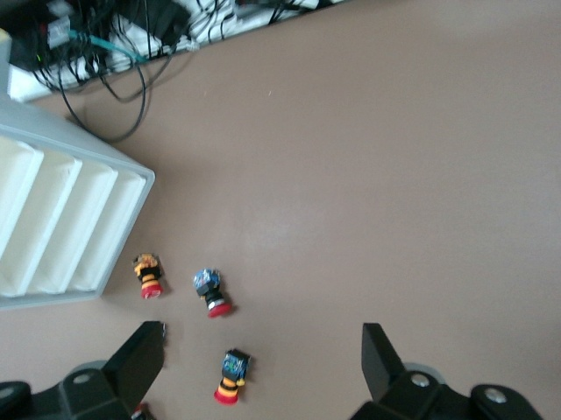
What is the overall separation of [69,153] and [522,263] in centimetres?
64.3

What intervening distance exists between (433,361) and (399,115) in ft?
1.124

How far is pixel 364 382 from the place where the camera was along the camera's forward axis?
47.0 cm

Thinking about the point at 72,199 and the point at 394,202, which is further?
the point at 72,199

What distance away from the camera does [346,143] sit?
52.0 cm

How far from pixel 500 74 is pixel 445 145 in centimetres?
11.4

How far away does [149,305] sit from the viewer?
2.099ft

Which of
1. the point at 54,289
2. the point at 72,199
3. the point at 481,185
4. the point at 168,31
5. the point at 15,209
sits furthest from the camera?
the point at 168,31

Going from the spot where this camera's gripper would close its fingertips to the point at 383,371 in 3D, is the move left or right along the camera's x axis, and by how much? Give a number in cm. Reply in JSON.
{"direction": "right", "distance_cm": 4.5}

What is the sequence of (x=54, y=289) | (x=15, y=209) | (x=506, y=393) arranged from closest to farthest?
1. (x=506, y=393)
2. (x=15, y=209)
3. (x=54, y=289)

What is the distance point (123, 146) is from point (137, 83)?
13.9 centimetres

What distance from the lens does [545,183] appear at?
16.25 inches

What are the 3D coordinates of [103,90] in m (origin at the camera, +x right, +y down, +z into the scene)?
(-0.405, -0.279, 0.761)

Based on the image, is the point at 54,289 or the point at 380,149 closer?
the point at 380,149

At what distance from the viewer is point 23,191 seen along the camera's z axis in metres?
0.474

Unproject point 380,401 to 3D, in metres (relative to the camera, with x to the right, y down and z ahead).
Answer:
(0.026, 0.051, 0.091)

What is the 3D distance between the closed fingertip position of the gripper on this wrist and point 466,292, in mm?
366

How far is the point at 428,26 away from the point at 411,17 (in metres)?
0.031

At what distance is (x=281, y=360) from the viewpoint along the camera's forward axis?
0.522 meters

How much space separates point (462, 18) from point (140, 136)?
0.602m

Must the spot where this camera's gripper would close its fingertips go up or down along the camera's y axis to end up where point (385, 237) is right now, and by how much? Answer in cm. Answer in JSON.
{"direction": "up", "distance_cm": 2.8}

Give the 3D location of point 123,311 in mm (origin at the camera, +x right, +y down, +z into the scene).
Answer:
(-315, 192, 665)

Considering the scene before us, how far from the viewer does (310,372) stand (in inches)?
19.75

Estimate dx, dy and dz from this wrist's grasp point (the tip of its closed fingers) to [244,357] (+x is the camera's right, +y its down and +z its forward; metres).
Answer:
(-0.050, 0.164, 0.367)

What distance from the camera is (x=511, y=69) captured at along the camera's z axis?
1.448 ft

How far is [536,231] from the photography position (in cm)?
41.1
